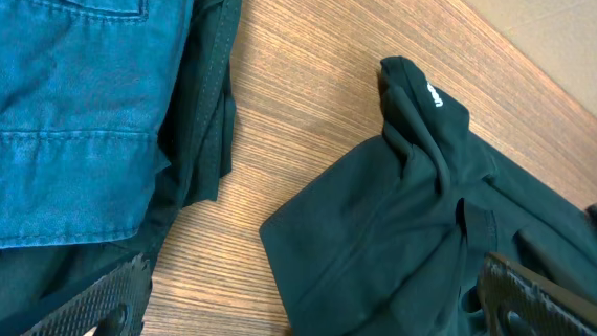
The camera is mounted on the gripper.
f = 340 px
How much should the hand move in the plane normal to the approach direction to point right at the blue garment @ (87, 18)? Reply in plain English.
Aiming the tool tip at the blue garment @ (87, 18) without moving forward requires 92 mm to the left and 60 mm up.

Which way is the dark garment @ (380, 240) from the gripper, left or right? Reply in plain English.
In the photo, the dark garment @ (380, 240) is found to the right of the gripper.

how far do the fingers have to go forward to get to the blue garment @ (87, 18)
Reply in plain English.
Along the gripper's pointing direction, the blue garment @ (87, 18) lies ahead of the fingertips by 74 mm.

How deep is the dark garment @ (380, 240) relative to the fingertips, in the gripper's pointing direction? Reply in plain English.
Along where the gripper points, the separation between its tips and the dark garment @ (380, 240) is 141 mm.

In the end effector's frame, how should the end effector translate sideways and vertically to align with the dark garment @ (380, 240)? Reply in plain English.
The sideways and vertical offset from the gripper's axis to the dark garment @ (380, 240) is 51 mm to the right and 113 mm down.

